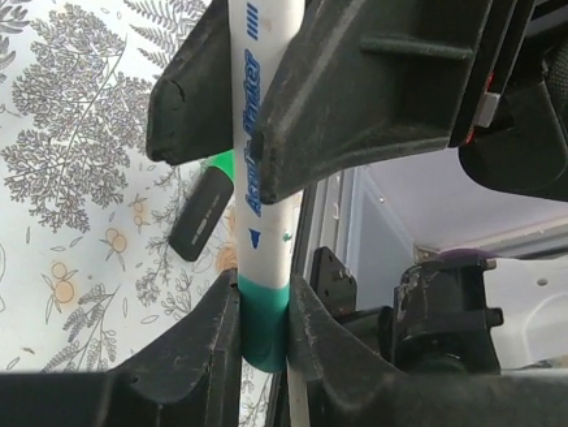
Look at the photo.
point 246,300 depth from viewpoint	11.8 centimetres
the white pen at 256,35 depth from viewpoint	8.4 centimetres
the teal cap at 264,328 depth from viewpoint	12.0 centimetres
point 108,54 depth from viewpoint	33.0 centimetres
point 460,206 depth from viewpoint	69.2 centimetres
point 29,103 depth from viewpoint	26.8 centimetres
